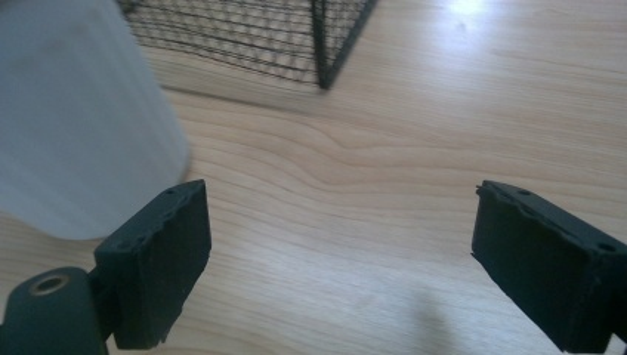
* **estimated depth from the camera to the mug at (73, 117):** 10.2cm
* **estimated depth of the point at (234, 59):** 23.1cm
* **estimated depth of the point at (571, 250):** 6.2cm
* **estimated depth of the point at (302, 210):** 15.2cm
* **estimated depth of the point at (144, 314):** 6.2cm
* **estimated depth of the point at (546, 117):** 17.4cm
